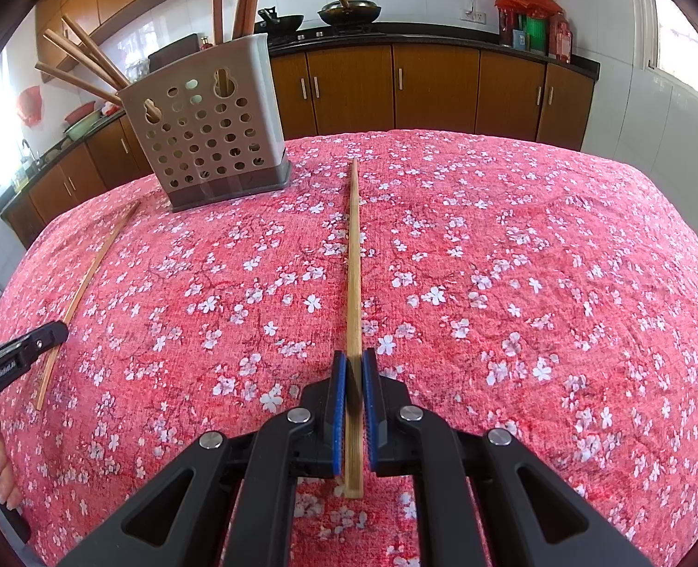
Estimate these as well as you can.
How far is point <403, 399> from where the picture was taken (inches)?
about 3.5 inches

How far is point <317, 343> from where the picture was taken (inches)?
about 5.5 inches

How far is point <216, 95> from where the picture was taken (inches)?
about 6.7 inches

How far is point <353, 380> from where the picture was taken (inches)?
about 4.7 inches

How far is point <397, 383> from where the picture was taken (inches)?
about 3.8 inches

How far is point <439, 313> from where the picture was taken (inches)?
about 5.6 inches

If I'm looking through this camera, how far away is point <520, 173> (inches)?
about 9.6 inches

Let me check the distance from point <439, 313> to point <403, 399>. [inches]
about 2.6 inches

